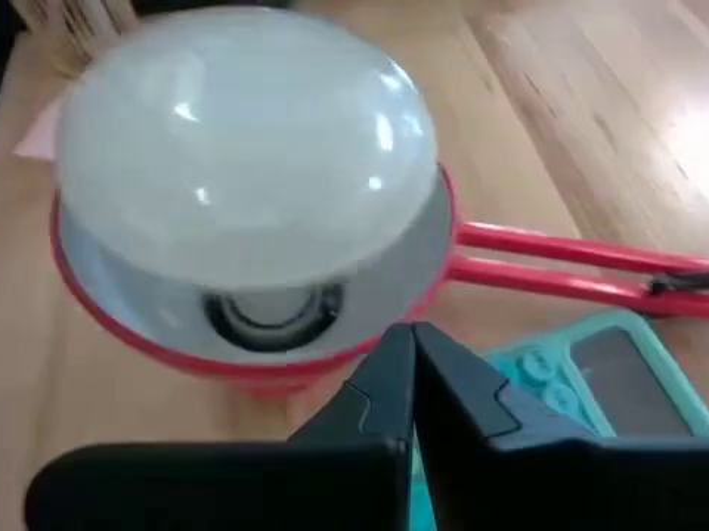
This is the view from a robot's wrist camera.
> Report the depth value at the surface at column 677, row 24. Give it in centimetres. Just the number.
40.5
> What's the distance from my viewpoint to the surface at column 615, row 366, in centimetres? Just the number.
22.6
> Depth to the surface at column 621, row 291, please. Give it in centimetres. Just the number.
23.7
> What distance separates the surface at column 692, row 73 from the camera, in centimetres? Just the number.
37.0
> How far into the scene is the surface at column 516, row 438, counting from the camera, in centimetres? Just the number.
5.8
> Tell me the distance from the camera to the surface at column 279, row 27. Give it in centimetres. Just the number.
13.9
